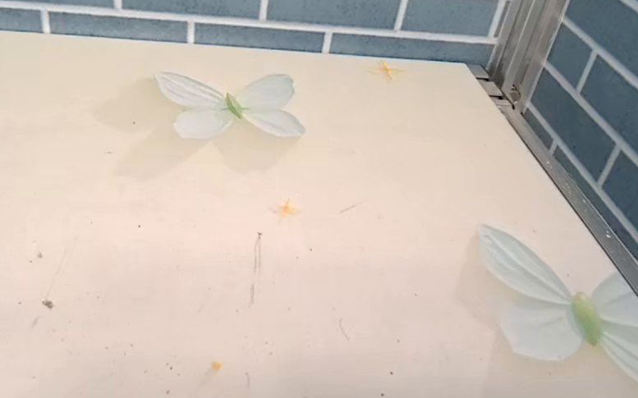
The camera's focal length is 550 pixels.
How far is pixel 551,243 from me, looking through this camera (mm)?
343 mm
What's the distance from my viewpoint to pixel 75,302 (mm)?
246 mm
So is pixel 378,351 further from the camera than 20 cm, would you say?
Yes
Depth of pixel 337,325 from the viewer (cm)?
26.3 cm
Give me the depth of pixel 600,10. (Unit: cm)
44.4 cm
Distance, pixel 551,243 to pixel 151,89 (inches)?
11.0 in
